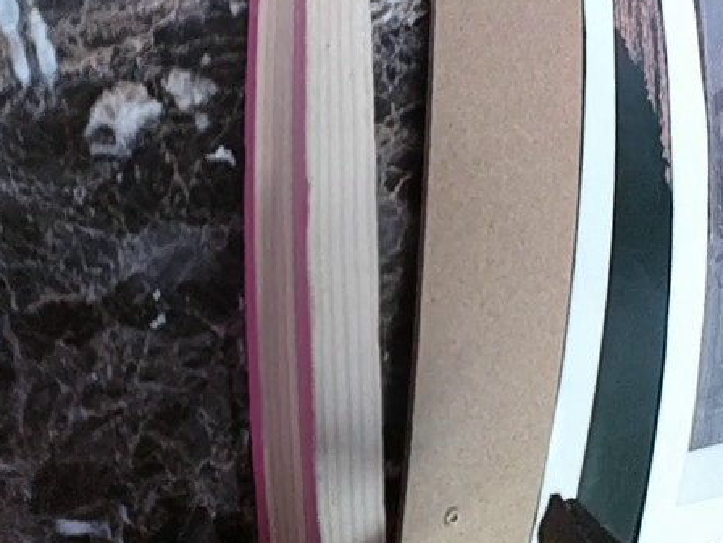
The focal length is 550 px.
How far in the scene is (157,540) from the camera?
8.0 centimetres

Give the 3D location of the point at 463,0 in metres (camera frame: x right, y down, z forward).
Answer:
(0.027, -0.072, 0.134)

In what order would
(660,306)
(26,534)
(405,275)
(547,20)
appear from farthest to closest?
1. (660,306)
2. (547,20)
3. (405,275)
4. (26,534)

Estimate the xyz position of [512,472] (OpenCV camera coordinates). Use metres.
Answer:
(0.039, 0.053, 0.136)

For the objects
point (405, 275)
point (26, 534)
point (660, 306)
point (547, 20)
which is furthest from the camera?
point (660, 306)

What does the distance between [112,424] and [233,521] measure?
3.3cm

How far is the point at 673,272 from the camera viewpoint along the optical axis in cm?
17.5

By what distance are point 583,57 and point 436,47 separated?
0.057 metres

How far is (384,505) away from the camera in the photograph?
0.118 metres

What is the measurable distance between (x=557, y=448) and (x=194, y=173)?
11.9 cm

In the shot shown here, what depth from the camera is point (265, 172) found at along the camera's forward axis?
105mm

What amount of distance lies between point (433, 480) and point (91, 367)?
80mm

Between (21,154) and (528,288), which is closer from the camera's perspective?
(21,154)

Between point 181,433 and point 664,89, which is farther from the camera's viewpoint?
point 664,89

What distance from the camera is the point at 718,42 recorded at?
0.207 m

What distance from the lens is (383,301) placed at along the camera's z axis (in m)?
0.125

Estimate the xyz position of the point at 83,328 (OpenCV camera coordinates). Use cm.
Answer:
(-5.3, 1.1, 9.5)

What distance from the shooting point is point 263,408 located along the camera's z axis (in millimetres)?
107

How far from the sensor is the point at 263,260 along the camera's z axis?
0.344 feet

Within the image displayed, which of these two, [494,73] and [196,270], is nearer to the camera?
[196,270]

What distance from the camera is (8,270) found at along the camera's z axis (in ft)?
0.292

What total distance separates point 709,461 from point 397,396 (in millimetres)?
159

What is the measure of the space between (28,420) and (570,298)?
0.446ft
